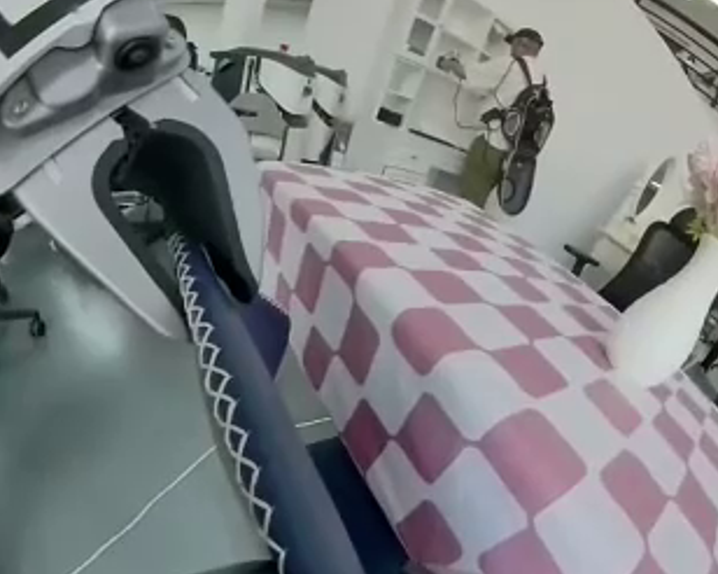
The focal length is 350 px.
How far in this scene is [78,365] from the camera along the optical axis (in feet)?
3.20

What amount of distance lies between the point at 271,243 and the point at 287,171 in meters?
0.14

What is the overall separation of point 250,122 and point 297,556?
2.50 m

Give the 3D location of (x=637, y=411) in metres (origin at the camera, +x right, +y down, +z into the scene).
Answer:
(0.313, 0.117, 0.314)

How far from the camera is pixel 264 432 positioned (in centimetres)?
9.8

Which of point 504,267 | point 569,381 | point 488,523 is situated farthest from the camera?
point 504,267

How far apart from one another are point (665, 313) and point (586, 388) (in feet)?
0.52

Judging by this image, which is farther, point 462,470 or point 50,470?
point 50,470

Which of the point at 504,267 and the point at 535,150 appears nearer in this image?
the point at 504,267

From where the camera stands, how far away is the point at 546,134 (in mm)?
2196

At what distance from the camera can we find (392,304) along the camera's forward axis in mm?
345

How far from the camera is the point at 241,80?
2.34m

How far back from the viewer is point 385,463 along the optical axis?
349 mm

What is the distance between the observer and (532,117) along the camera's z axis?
2142 mm

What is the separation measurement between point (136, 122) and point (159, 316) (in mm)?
87

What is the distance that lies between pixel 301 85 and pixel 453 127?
1238 millimetres

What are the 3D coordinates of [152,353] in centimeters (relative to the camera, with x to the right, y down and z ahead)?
(-72.9, 19.9, 111.9)

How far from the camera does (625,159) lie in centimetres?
250.6

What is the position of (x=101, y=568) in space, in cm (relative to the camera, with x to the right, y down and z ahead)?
(-59.4, 57.8, 49.8)

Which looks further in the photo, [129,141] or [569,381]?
[569,381]

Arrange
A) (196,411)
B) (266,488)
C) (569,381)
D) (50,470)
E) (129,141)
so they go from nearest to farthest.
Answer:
(266,488) < (129,141) < (569,381) < (50,470) < (196,411)

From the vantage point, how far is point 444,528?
10.65 inches

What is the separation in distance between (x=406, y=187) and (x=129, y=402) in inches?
38.69
